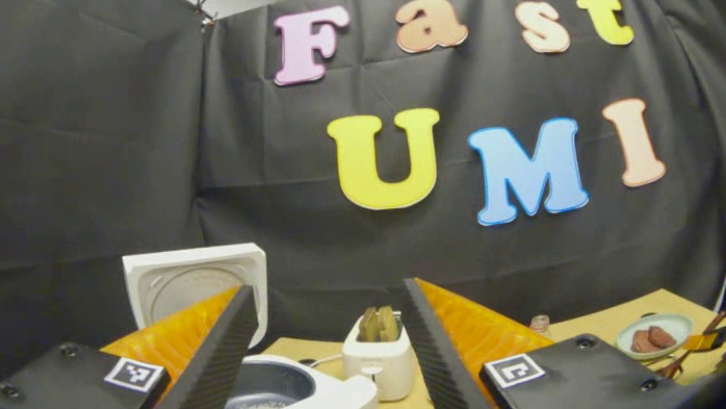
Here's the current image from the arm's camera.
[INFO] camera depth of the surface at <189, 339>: 101mm
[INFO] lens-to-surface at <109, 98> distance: 754mm
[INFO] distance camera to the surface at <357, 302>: 1010mm
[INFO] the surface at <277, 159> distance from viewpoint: 1078mm
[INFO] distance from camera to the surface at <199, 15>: 1125mm
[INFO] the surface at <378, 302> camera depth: 996mm
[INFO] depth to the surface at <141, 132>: 896mm
